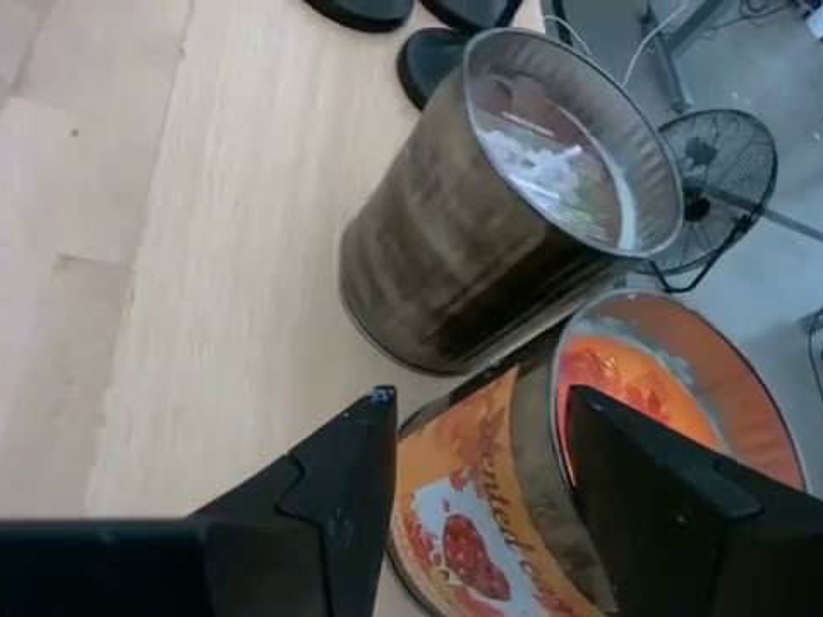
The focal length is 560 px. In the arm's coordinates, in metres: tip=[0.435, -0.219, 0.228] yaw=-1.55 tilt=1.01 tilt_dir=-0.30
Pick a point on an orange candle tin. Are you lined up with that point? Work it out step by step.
Orange candle tin: pixel (467, 473)
Going straight down, the gripper lands at: (244, 565)
Error right in the picture ≈ 0.011 m
Error up in the picture ≈ -0.005 m (as if seen from straight overhead; perspective puts the point's pixel above the landing spot)
Picture right, in the arm's axes = (cos(yaw), sin(yaw)) = (cos(-1.55), sin(-1.55)) = (0.021, -1.000)
Picture up, in the arm's axes = (-sin(yaw), cos(yaw)) = (1.000, 0.021)
Move = error right · picture right + error up · picture up = 0.011 · (0.021, -1.000) + (-0.005) · (1.000, 0.021) = (-0.005, -0.011) m
Goal = tip + move = (0.435, -0.219) + (-0.005, -0.011) = (0.430, -0.230) m
Distance to move = √((-0.005)² + (-0.011)²) = 0.012 m
Lined up (within 0.02 m)? 0.012 < 0.02, so yes
